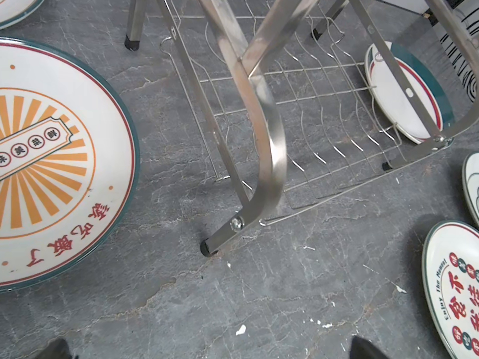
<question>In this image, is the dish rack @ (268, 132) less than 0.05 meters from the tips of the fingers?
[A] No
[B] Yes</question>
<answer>A</answer>
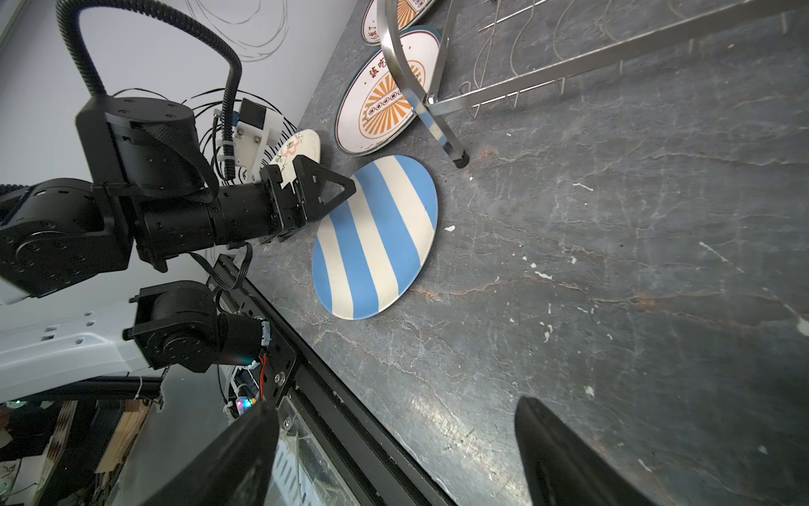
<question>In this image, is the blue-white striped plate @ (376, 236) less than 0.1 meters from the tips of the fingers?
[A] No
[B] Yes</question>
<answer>A</answer>
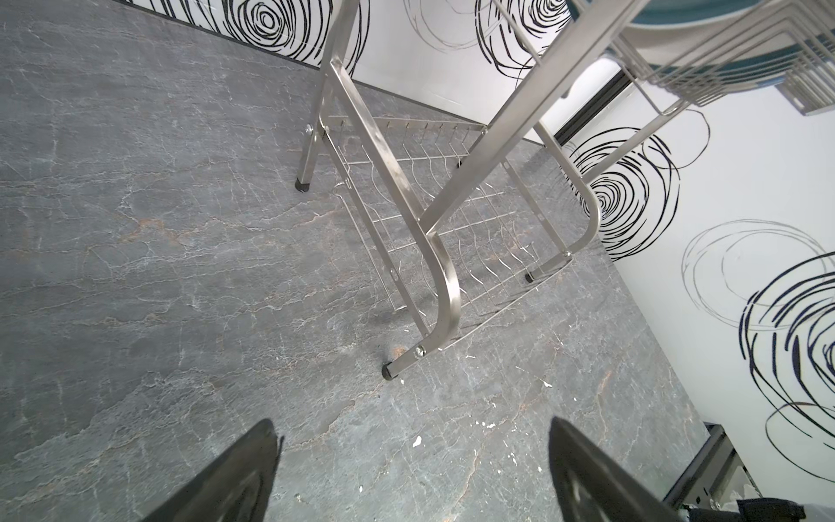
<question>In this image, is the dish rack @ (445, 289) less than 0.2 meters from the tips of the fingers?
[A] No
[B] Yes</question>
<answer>B</answer>
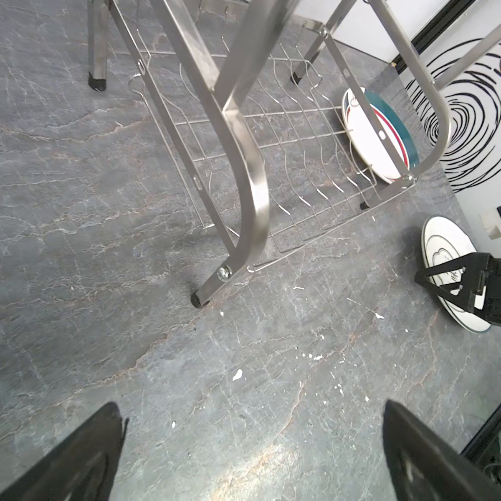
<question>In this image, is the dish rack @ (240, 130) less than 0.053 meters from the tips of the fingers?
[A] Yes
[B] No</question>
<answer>B</answer>
